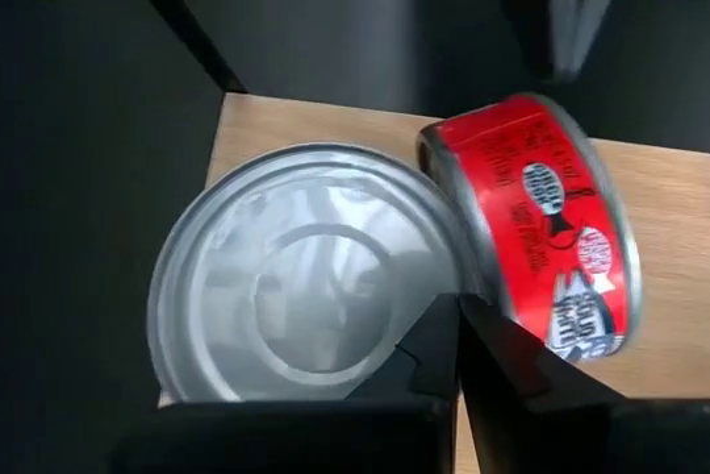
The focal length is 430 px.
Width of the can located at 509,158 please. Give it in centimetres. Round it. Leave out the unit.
4
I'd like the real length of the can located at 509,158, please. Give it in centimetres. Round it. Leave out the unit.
7
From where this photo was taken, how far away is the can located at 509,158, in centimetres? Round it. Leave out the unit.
11
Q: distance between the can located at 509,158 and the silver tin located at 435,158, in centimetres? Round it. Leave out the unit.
2
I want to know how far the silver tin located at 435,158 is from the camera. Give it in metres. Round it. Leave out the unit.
0.11
